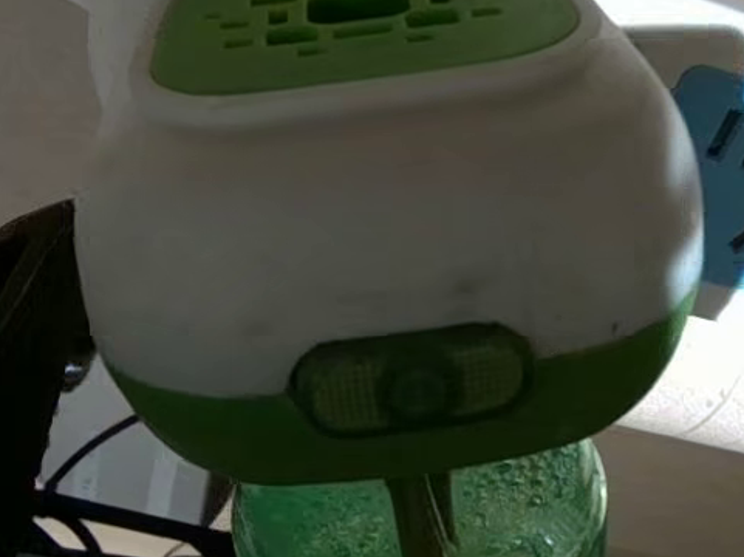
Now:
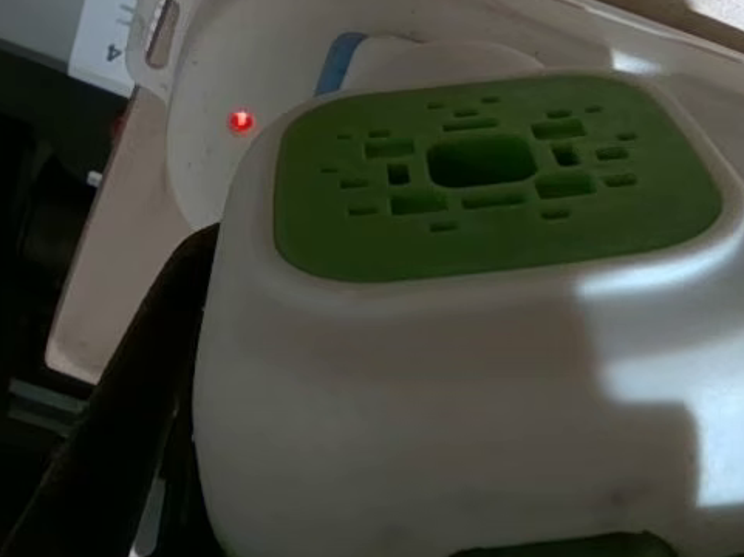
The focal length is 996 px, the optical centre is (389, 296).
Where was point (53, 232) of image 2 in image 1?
out of view
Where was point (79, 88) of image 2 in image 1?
out of view
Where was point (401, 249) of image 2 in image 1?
on the gripper
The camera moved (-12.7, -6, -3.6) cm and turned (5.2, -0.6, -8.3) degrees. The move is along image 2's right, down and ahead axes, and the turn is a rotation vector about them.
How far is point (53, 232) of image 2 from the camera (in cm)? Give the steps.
In image 1: out of view, so can't triangulate
Depth ~ 89.4 cm
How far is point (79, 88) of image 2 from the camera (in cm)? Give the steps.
In image 1: out of view, so can't triangulate
Depth ~ 78.1 cm
